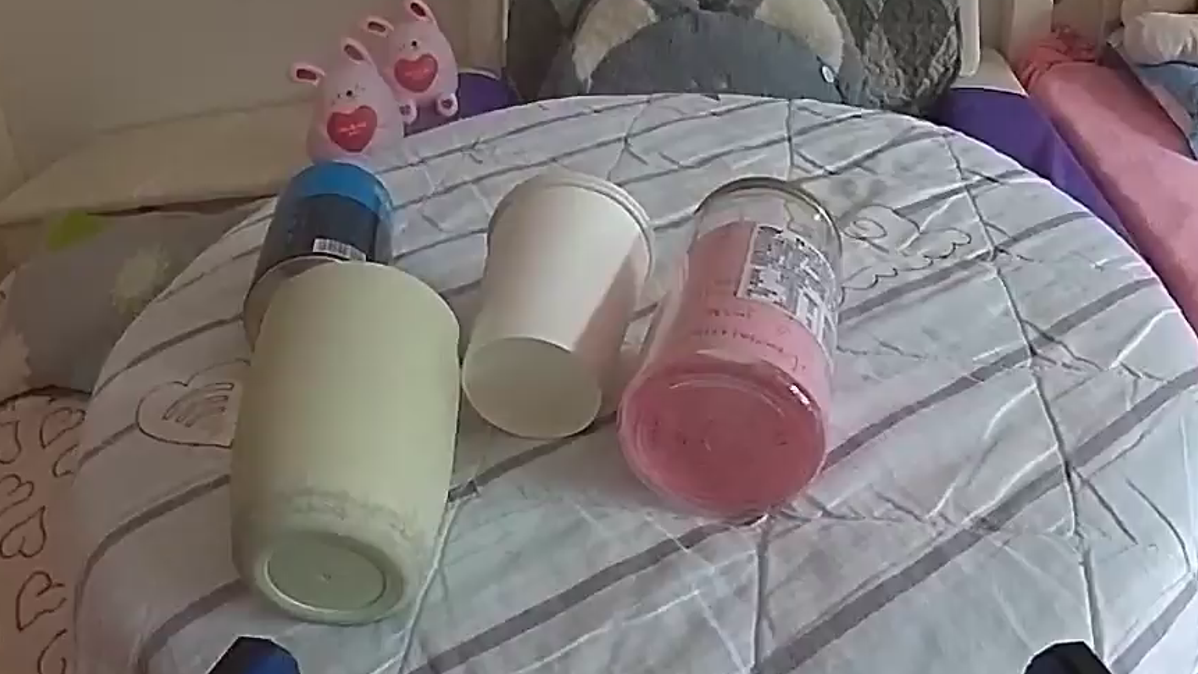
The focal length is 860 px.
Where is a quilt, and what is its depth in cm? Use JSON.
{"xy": [672, 637], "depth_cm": 25.1}
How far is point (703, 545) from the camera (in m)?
0.282
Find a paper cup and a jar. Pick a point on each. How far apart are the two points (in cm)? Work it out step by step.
Paper cup: at (554, 302), depth ~ 31.2 cm
Jar: at (736, 359), depth ~ 26.0 cm
Gap in the image plane ~ 6.6 cm
Depth gap = 31.2 - 26.0 = 5.2 cm
Distance = sqrt(gap in the image plane**2 + depth gap**2) = sqrt(6.6**2 + 5.2**2) = 8.4 cm
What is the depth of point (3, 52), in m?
1.547
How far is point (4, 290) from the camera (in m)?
1.322
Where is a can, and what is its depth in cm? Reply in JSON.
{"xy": [330, 213], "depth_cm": 37.2}
